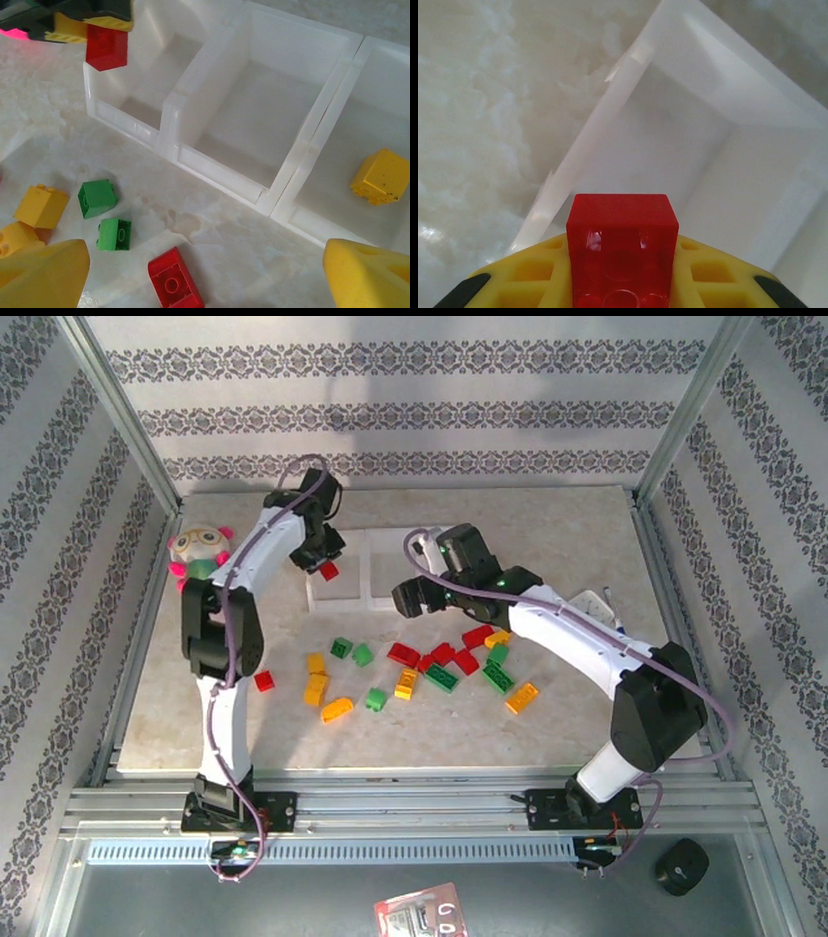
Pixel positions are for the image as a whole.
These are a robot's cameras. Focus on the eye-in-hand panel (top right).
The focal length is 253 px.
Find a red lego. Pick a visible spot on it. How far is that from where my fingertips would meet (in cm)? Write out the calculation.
Where the fingertips would meet: at (621, 248), depth ≈ 9.4 cm
Red lego: at (621, 243), depth ≈ 6.5 cm
Forward = object depth − fingertip depth = 6.5 − 9.4 = -2.9 cm
Right of the fingertips ≈ 0.0 cm
Down from the fingertips ≈ -1.2 cm
Straight-line distance = √(forward² + right² + down²) = √((-2.9)² + 0.0² + (-1.2)²) = 3.1 cm
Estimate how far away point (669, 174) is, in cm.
20.7
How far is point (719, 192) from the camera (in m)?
0.185
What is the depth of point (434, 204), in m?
0.181
